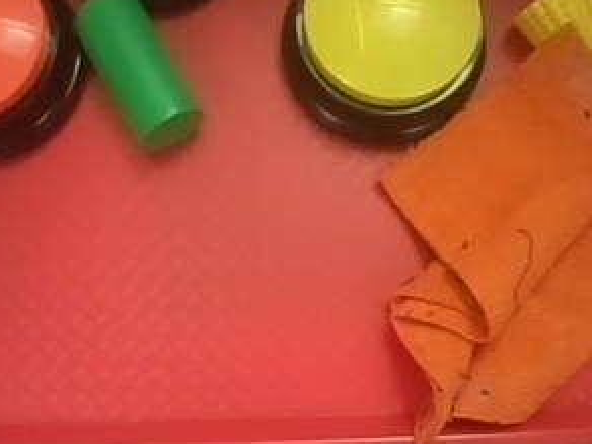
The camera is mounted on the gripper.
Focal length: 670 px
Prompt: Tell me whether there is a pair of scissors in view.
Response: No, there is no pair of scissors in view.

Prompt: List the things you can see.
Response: I can see an orange cloth, a green cylinder, a yellow button with a black base, part of an orange-red button with a black base, and part of a yellow ridged object, all on a red tray-like surface.

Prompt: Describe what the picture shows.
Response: The picture shows a red textured surface seen from above, with a crumpled orange cloth on the right and a green cylinder and round dome-topped buttons along the top.

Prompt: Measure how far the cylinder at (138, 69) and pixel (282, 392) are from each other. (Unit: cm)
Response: 14.2 cm

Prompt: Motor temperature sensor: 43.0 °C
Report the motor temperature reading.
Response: The motor temperature reading is 43.0 °C.

